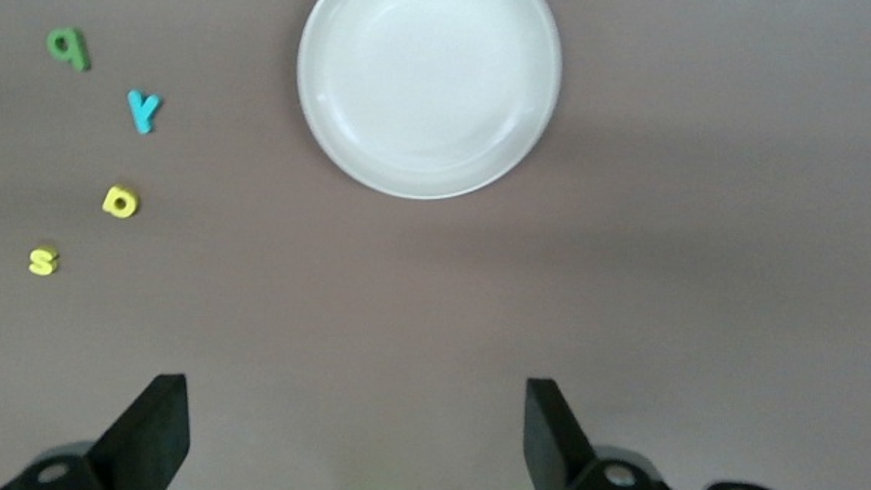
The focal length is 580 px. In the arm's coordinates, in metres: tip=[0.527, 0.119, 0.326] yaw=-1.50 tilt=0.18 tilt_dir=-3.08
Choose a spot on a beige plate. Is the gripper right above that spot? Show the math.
Beige plate: pixel (428, 69)
Going straight down, the gripper lands at: (383, 140)
Error right in the picture: about 0.036 m
Error up in the picture: about 0.059 m
Picture right, in the arm's axes = (cos(yaw), sin(yaw)) = (cos(-1.50), sin(-1.50)) = (0.071, -0.997)
Picture up, in the arm's axes = (-sin(yaw), cos(yaw)) = (0.997, 0.071)
Move = error right * picture right + error up * picture up = 0.036 * (0.071, -0.997) + 0.059 * (0.997, 0.071) = (0.061, -0.032) m
New position = tip + move = (0.527, 0.119) + (0.061, -0.032) = (0.588, 0.087) m
Distance to move = sqrt(0.061^2 + (-0.032)^2) = 0.069 m
Lined up (within 0.02 m)? 0.069 >= 0.02, so no
